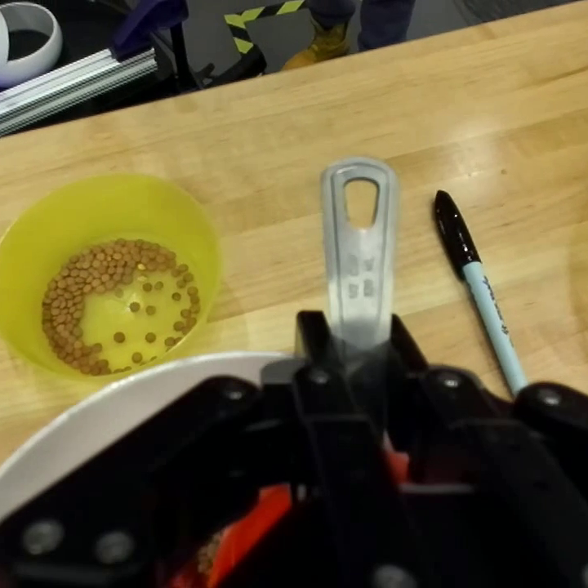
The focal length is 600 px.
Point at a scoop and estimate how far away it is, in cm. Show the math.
Position in the image: (360, 278)
Edge pixels: (325, 254), (394, 254)
Apparent size = 394 − 325 = 69 px
Actual size ≈ 1.8 cm
Depth = focal length × actual size / apparent size = 600 × 1.8 / 69 = 15.7 cm
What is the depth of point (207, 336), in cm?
32.4
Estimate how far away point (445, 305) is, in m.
0.326
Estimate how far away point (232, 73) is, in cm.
64.4
